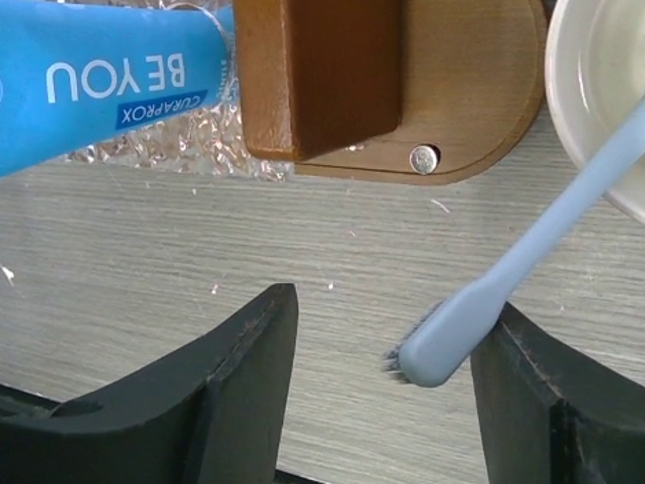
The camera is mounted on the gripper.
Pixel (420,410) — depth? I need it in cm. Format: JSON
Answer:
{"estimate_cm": 30.7}
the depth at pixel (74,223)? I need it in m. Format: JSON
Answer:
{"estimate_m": 0.401}
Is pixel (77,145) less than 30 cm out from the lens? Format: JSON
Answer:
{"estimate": true}
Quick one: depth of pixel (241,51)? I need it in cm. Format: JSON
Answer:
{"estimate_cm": 17.1}
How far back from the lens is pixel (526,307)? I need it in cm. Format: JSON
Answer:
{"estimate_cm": 26.1}
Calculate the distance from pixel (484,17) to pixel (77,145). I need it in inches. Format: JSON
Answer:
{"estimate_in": 5.6}
